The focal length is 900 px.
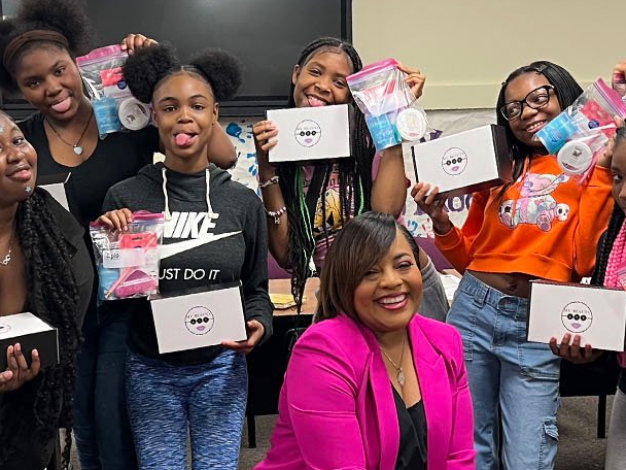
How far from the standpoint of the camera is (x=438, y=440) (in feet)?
6.70

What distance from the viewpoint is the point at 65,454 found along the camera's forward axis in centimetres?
333

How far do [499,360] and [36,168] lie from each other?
4.29 ft

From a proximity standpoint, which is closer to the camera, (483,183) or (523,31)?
(483,183)

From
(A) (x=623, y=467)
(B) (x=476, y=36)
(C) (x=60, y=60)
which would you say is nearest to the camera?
(A) (x=623, y=467)

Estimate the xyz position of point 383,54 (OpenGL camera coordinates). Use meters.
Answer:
(0.43, 1.10, -5.46)

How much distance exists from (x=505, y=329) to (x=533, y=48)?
3.52 meters

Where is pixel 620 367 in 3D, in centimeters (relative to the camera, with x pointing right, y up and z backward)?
(77, -33, -221)

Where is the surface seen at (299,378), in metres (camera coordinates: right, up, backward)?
(-0.03, -0.32, -2.00)

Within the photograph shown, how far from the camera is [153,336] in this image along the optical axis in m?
2.41

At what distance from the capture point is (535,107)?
95.4 inches

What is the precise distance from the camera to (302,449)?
1.98 metres

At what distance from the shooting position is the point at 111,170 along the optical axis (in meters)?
2.60

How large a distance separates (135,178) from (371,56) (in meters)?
3.25

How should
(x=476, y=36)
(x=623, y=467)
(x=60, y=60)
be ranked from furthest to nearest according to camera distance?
(x=476, y=36)
(x=60, y=60)
(x=623, y=467)

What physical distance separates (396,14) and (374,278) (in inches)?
145

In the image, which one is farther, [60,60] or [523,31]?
[523,31]

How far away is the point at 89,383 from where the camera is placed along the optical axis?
8.37ft

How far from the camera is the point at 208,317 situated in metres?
2.30

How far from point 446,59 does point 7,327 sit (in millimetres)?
4000

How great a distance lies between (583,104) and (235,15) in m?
3.33

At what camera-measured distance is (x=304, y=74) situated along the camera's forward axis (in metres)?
2.65
